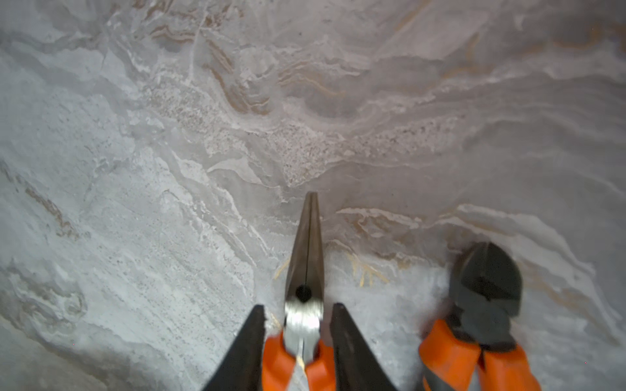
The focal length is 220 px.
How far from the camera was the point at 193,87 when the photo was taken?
0.456 feet

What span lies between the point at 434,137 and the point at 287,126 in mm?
75

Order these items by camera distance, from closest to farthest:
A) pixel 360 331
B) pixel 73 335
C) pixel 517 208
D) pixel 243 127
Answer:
pixel 360 331 < pixel 517 208 < pixel 243 127 < pixel 73 335

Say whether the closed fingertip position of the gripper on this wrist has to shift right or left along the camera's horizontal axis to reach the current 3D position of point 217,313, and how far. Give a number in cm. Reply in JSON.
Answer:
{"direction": "left", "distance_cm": 5.7}

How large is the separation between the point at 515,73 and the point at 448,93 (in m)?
0.03

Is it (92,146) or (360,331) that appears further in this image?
(92,146)

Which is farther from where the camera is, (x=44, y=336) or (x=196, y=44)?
(x=44, y=336)

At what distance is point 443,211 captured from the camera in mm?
107

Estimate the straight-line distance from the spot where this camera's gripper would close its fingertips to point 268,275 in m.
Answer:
0.04

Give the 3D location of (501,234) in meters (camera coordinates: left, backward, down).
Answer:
(-0.092, -0.101, 0.018)

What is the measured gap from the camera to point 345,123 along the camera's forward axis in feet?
0.38

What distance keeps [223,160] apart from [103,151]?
0.339 ft

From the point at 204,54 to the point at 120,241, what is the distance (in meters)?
0.14

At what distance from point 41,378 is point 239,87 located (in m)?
0.32

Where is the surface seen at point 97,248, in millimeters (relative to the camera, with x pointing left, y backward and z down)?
(162, -174, 41)

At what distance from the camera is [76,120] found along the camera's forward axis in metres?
0.17

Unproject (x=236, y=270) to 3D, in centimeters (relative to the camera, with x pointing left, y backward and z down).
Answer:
(4.2, -14.1, 4.6)

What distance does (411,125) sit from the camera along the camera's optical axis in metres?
0.11

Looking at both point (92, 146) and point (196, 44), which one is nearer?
point (196, 44)

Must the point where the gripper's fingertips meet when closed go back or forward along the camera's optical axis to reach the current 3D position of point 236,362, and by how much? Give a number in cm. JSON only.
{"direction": "back", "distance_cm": 3.1}

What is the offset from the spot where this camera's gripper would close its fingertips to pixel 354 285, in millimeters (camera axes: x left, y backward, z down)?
(-29, -26, -3)

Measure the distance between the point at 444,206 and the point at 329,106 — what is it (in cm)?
7.4

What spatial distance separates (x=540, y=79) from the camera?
0.307 ft

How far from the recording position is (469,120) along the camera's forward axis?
10.1cm

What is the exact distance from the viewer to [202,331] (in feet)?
0.50

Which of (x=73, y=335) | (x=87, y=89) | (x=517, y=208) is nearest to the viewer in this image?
(x=517, y=208)

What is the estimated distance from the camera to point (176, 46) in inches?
5.52
